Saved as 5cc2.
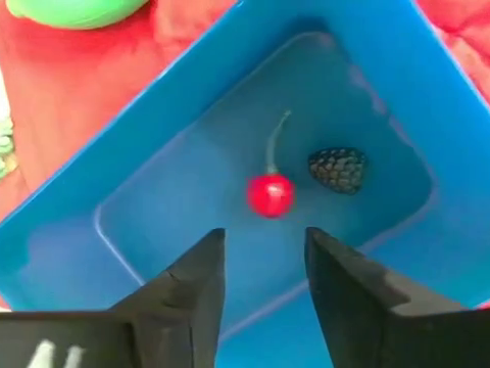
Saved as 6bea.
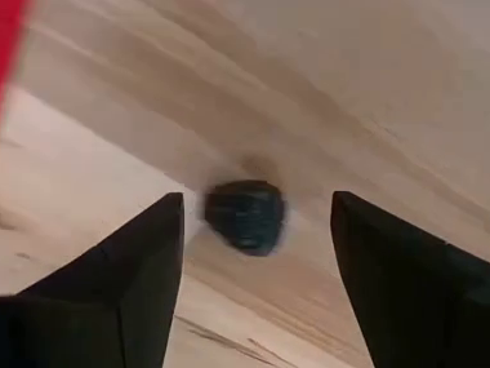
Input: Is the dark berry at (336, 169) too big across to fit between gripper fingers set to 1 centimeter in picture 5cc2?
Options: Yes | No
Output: Yes
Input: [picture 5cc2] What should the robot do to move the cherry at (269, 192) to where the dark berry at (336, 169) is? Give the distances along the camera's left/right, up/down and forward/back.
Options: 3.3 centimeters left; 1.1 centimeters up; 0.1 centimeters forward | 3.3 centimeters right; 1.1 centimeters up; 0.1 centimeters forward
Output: 3.3 centimeters right; 1.1 centimeters up; 0.1 centimeters forward
